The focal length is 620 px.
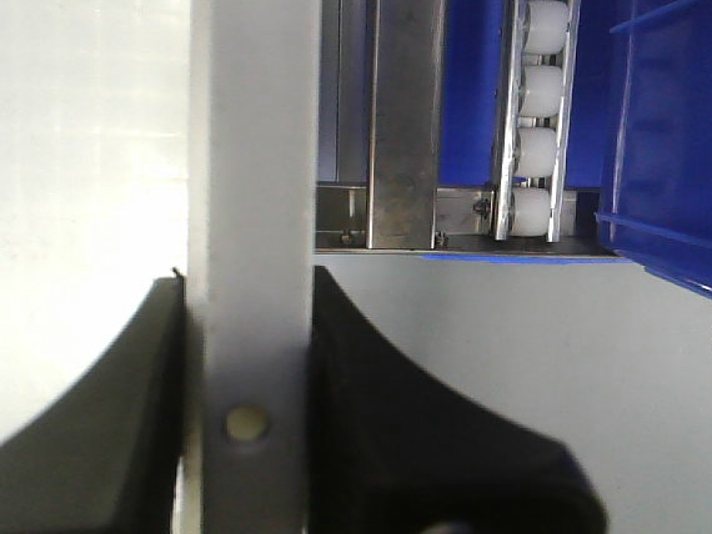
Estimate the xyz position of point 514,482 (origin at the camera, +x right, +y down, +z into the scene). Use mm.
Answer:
(15, 20, 59)

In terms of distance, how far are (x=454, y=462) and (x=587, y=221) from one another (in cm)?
37.0

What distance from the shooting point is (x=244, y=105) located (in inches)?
3.62

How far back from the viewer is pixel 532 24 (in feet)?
1.109

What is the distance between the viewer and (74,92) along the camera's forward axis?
269mm

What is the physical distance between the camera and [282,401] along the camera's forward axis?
0.320ft

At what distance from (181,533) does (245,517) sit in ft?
0.034

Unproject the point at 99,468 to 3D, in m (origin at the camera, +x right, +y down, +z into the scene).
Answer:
(-0.026, 0.020, 0.063)

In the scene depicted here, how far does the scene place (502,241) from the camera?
0.361 m

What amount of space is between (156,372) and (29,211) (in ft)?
0.736

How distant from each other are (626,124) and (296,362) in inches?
13.04

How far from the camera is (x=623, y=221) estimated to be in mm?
354

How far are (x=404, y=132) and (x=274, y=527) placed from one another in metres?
0.268

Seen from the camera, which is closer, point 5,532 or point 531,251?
point 5,532

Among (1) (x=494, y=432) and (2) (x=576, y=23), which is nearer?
(1) (x=494, y=432)

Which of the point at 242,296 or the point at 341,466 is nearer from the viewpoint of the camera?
the point at 341,466

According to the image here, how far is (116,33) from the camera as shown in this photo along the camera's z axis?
27.0cm

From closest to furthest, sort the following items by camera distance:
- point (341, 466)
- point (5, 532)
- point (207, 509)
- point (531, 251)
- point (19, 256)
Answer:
point (5, 532), point (341, 466), point (207, 509), point (19, 256), point (531, 251)

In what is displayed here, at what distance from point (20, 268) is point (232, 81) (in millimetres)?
225

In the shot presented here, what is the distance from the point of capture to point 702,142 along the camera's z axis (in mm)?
301

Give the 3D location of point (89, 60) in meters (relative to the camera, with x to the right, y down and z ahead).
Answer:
(-0.116, -0.090, 0.269)

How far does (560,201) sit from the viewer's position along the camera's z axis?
36.8cm

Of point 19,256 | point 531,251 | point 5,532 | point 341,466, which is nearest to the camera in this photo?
point 5,532
